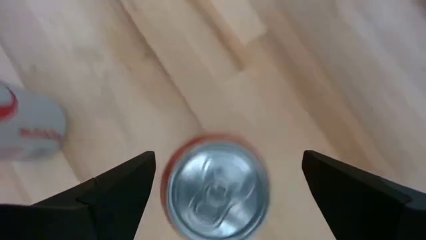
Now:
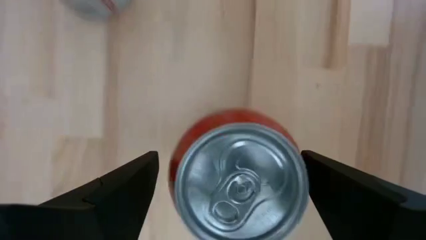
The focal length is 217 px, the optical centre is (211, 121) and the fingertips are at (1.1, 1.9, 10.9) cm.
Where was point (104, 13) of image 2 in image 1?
[52, 146]
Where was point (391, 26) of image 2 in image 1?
[259, 15]
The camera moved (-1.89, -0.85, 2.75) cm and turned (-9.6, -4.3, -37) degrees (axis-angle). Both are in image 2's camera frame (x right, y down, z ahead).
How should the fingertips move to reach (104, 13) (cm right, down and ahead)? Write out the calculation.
Same point in image 1: (52, 146)
Lens distortion: small
With the camera's turn undone = (52, 146) rotated by (9.6, 4.3, 37) degrees = (98, 18)
Shift in x = 98 - 104 = -6 px, too small to triangulate
Depth by eye: about 18.6 cm
Right of the camera: about -9.3 cm
Down from the camera: about -9.4 cm
Offset = (right, down, depth) - fingertips = (-9.3, -9.4, 18.6) - (1.1, 1.9, 10.9) = (-10.4, -11.3, 7.7) cm
Between the fingers? no
